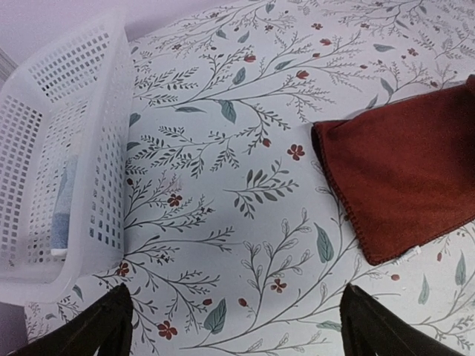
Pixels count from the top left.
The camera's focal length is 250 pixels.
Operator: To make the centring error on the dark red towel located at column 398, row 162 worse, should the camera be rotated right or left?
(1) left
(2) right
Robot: (1) left
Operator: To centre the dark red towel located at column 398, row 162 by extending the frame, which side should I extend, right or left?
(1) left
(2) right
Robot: (2) right
